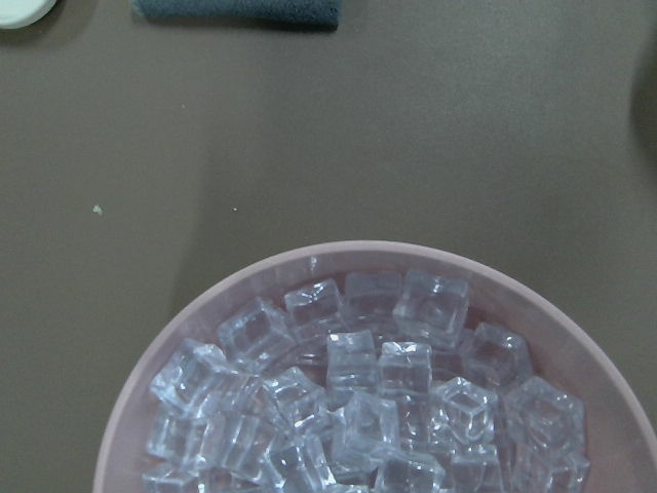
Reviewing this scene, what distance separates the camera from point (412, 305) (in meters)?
0.19

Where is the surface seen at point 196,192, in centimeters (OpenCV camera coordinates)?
(-7.6, -3.0, 27.2)

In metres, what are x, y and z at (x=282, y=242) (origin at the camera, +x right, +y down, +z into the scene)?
(-0.026, -0.001, 0.265)

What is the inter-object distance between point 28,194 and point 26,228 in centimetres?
2.0

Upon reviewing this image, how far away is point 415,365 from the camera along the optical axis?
204mm

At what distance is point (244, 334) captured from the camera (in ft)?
0.64

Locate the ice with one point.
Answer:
(359, 410)

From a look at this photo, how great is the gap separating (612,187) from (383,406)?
164mm

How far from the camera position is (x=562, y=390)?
17.7cm

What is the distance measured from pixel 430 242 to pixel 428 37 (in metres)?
0.11

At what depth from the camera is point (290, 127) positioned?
0.27 metres

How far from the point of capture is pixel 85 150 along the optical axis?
28.0 cm

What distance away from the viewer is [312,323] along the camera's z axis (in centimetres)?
20.2

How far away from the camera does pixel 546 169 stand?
0.822 ft

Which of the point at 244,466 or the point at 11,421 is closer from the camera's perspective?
the point at 244,466

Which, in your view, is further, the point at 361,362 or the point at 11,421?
the point at 11,421

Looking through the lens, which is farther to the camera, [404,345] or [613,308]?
[613,308]

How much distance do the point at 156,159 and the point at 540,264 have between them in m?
0.22
